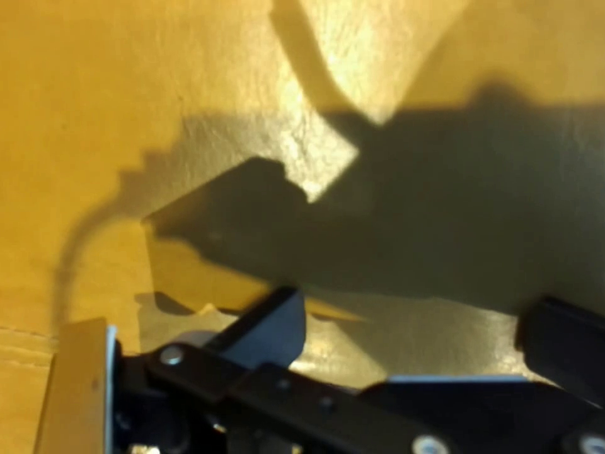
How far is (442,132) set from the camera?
11.1 centimetres

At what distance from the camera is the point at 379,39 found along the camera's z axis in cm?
10.5

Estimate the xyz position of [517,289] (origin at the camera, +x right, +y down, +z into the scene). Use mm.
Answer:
(59, 17, 125)

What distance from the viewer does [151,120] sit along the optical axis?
0.120 m

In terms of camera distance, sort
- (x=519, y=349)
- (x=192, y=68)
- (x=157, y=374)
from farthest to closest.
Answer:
(x=519, y=349) > (x=192, y=68) > (x=157, y=374)

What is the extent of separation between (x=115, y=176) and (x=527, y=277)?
115 millimetres

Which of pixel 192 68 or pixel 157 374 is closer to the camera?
pixel 157 374

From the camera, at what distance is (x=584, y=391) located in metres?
0.116

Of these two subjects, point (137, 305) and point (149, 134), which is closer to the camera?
point (149, 134)

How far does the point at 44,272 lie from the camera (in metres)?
0.142

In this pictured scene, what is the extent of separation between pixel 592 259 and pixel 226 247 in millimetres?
98

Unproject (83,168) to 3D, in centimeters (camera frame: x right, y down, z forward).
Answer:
(-5.9, -1.6, 12.7)

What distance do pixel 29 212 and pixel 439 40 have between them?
11.9 centimetres

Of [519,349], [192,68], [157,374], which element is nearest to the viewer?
[157,374]

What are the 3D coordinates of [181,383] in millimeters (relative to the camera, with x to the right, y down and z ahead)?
(-23, 30, 90)

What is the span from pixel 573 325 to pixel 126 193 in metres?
0.122

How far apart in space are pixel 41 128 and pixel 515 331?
0.141 meters

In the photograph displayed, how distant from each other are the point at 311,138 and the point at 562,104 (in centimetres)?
5.9

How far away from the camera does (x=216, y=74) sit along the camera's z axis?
11.3 centimetres

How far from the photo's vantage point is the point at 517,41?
0.332 feet

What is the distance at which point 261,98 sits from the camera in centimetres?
11.4

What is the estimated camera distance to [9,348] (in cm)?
15.4
